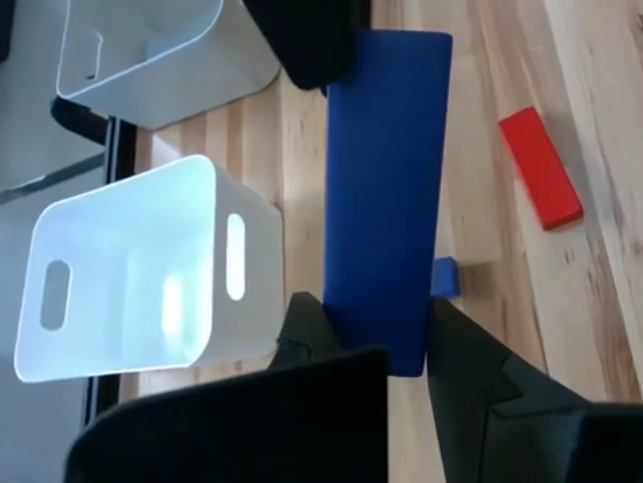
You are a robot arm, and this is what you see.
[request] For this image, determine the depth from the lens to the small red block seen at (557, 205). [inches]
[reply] roughly 9.9 in
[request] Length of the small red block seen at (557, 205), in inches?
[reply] roughly 3.0 in
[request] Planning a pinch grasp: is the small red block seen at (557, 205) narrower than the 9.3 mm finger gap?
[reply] no
